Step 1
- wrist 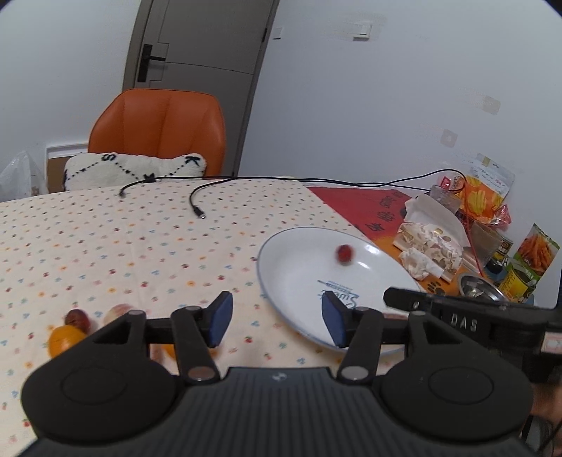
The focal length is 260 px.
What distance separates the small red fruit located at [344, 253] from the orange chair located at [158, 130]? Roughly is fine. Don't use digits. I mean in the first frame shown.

seven hundred fifty millimetres

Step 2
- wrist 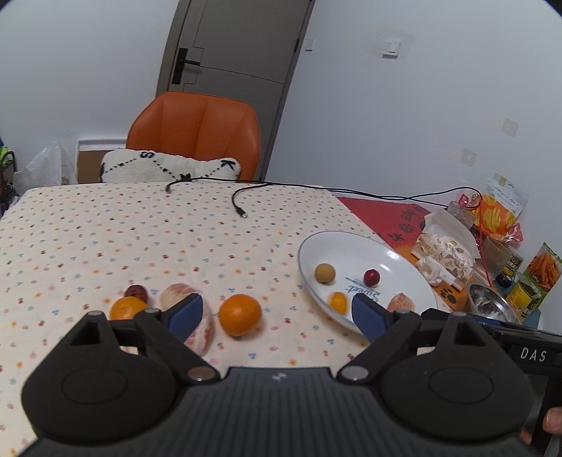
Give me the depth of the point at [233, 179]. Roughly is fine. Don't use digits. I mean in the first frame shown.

five hundred fifty-three millimetres

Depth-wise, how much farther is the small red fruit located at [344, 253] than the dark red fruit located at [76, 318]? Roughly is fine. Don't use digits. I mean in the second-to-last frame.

one hundred ninety-three millimetres

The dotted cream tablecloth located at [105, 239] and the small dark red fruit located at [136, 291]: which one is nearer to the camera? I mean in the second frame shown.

the small dark red fruit

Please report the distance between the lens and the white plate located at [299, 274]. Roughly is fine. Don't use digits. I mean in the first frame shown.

three hundred fifteen millimetres

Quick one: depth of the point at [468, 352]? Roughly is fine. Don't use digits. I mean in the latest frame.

fifty-seven millimetres

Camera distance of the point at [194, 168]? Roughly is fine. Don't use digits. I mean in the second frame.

seven hundred eighty-seven millimetres

